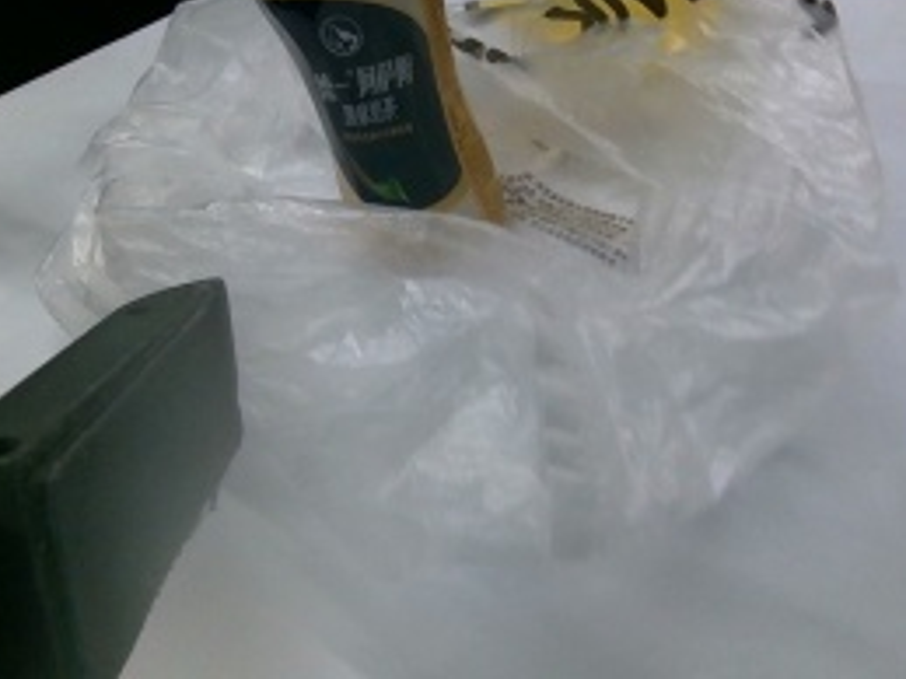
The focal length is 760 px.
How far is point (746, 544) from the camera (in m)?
0.186
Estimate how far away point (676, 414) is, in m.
0.211
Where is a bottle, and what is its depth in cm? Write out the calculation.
Pixel: (372, 40)
Endpoints: (288, 51), (441, 12)
Size in pixels = √((441 - 288)² + (51 - 12)²) = 158 px
Actual size ≈ 4.9 cm
Distance from the camera = focal length · actual size / size in pixels = 760 · 4.9 / 158 = 23.6 cm
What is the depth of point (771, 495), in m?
0.195
